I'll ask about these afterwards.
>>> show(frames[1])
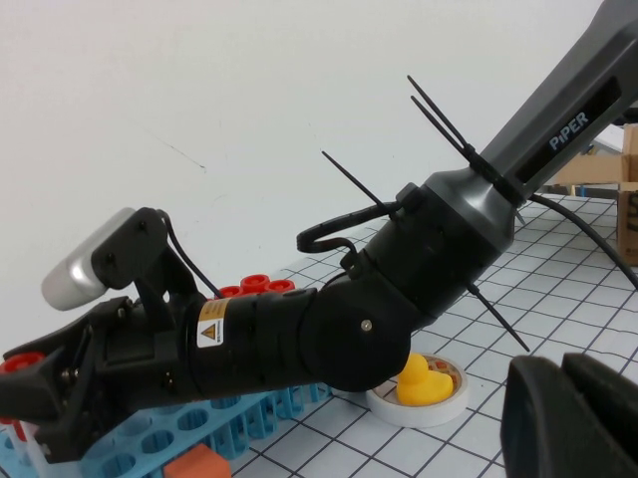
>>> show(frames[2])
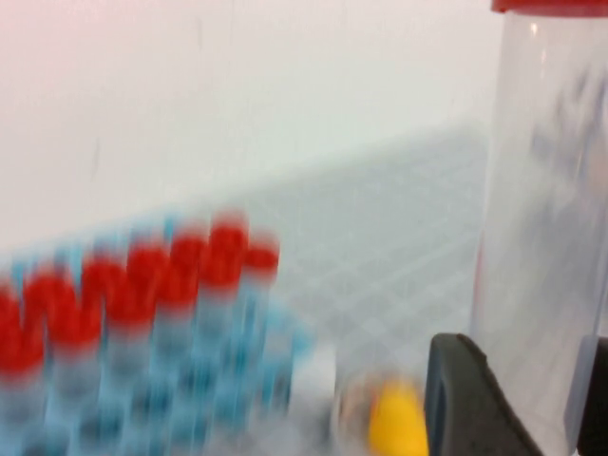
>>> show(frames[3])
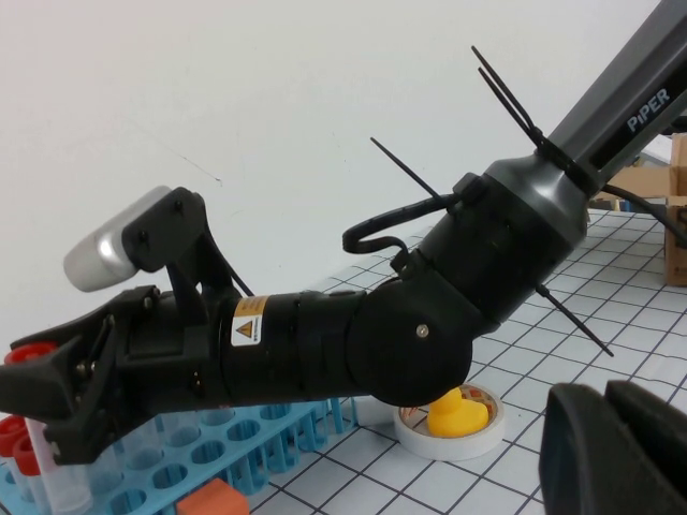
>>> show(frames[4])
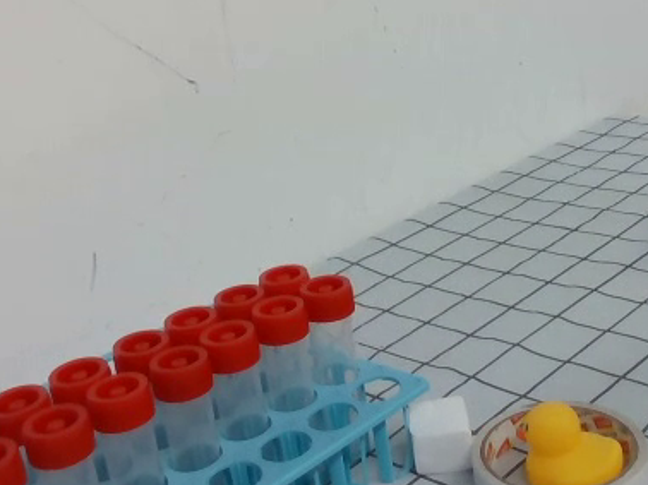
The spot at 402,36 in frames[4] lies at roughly ninety-three centimetres from the camera.
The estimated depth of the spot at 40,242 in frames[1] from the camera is sixty-four centimetres.
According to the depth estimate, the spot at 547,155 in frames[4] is one hundred thirteen centimetres from the camera.
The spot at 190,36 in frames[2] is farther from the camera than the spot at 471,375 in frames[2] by forty-eight centimetres.
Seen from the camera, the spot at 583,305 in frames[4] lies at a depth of seventy-six centimetres.
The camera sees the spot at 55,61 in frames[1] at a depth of sixty-two centimetres.
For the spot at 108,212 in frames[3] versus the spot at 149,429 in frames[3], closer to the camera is the spot at 149,429 in frames[3].
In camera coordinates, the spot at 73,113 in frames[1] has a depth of sixty-four centimetres.
